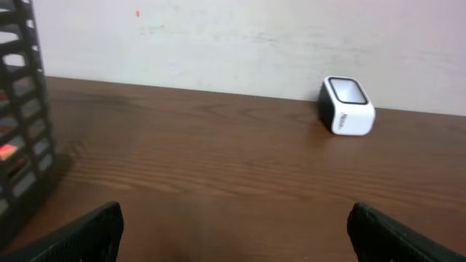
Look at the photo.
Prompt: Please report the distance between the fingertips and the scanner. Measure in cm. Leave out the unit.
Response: 44

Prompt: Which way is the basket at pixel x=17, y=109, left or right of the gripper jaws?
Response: left

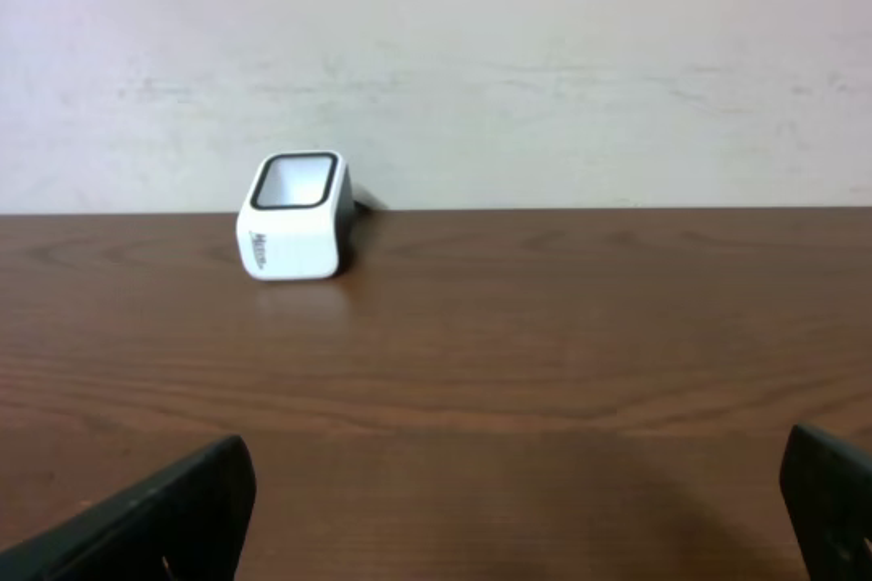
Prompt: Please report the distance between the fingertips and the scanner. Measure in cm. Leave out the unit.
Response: 42

